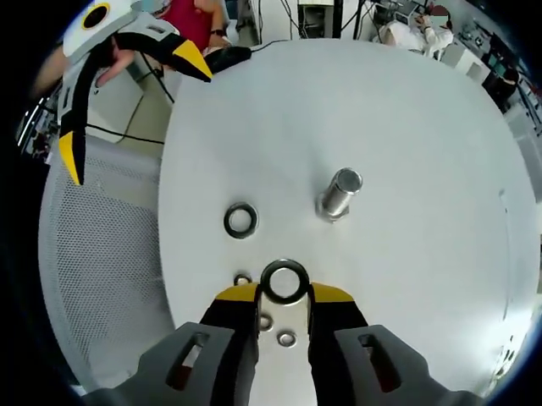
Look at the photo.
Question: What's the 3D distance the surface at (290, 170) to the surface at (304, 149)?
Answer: 3.0 centimeters

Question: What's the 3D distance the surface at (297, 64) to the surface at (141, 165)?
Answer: 29.8 centimeters

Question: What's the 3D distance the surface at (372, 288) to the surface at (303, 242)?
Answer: 8.4 centimeters

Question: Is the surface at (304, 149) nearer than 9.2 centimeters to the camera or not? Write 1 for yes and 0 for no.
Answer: 0

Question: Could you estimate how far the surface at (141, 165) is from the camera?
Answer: 19.5 centimeters

